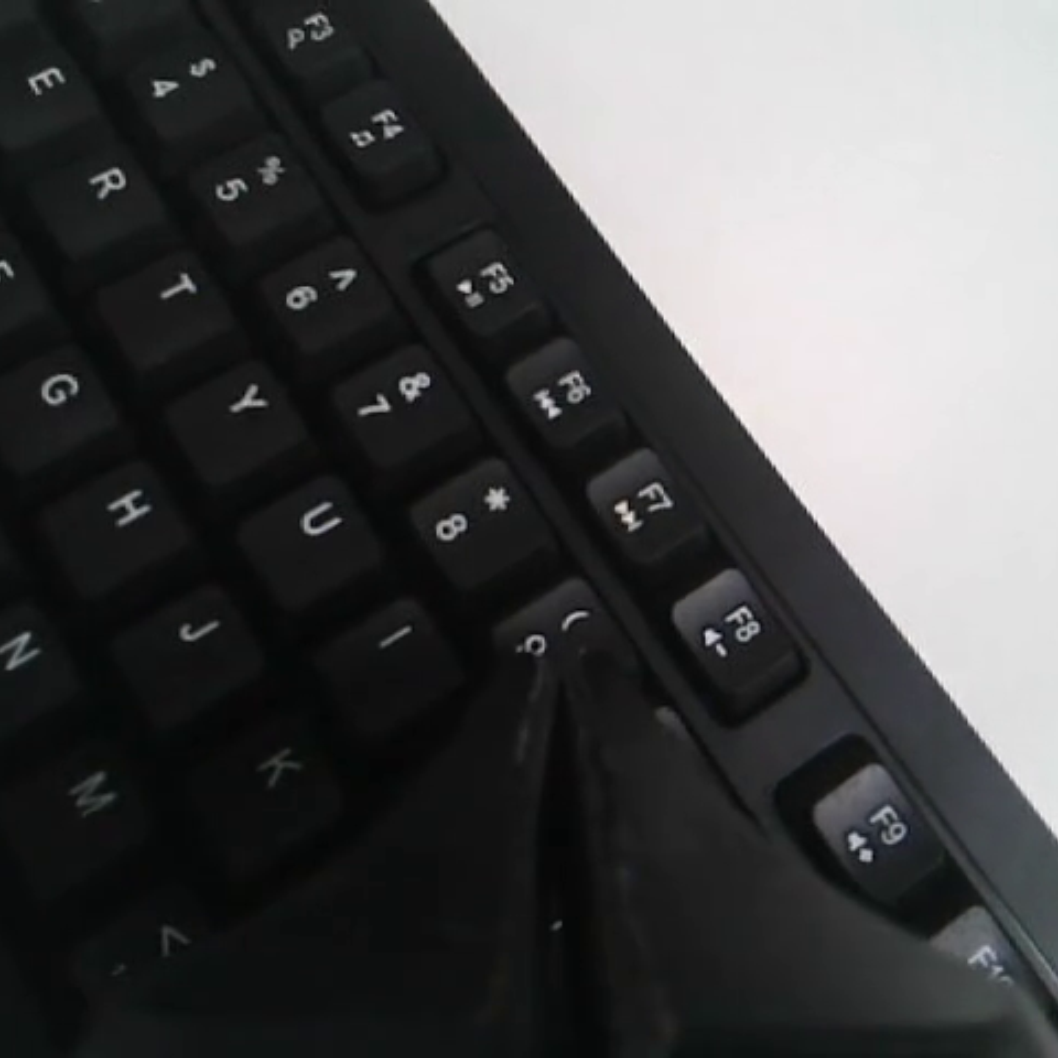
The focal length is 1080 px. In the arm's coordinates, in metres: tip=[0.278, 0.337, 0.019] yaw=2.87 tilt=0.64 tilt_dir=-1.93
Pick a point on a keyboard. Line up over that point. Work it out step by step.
Keyboard: at (267, 413)
Where the gripper would land: (547, 792)
Error right in the image ≈ -0.037 m
Error up in the image ≈ 0.048 m
Image right, in the arm's axes = (cos(yaw), sin(yaw)) = (cos(2.87), sin(2.87)) = (-0.963, 0.268)
Image up, in the arm's axes = (-sin(yaw), cos(yaw)) = (-0.268, -0.963)
Move = error right × image right + error up × image up = -0.037 × (-0.963, 0.268) + 0.048 × (-0.268, -0.963) = (0.023, -0.056) m
Goal = tip + move = (0.278, 0.337) + (0.023, -0.056) = (0.301, 0.281) m
Length of the move = √(0.023² + (-0.056)²) = 0.061 m
Lined up to begin with (within 0.02 m)? 0.061 ≥ 0.02, so no
